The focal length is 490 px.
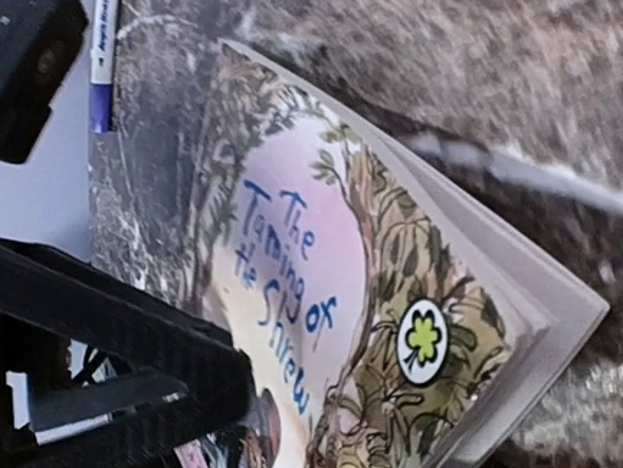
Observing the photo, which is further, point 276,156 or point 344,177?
point 276,156

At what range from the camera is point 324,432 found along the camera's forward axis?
0.111 metres

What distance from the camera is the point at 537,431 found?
79 mm

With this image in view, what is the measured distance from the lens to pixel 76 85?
33.9 cm

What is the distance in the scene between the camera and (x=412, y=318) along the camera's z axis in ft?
0.291

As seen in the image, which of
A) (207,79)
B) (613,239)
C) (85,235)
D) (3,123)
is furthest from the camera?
(85,235)

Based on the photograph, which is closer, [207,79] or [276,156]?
[276,156]

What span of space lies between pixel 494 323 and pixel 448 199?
0.025 m

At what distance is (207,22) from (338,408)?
134 mm

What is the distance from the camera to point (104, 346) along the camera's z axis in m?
0.093

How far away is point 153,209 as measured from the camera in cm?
22.6

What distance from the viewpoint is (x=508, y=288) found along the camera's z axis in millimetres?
77

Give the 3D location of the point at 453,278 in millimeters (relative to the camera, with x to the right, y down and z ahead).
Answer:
(24, 7, 81)

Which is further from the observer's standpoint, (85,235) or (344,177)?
(85,235)

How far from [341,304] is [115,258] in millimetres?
231

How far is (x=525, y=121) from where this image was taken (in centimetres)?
7.6

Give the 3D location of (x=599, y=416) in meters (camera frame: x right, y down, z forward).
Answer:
(0.048, 0.029, 0.068)

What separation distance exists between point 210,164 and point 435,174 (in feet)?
0.304

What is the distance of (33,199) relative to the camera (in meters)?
0.367

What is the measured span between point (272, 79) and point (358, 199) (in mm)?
47

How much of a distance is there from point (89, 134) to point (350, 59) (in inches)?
10.95

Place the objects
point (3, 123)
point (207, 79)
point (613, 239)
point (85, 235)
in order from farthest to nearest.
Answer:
1. point (85, 235)
2. point (207, 79)
3. point (3, 123)
4. point (613, 239)

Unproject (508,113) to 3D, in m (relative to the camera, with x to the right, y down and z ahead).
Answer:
(0.034, -0.021, 0.079)
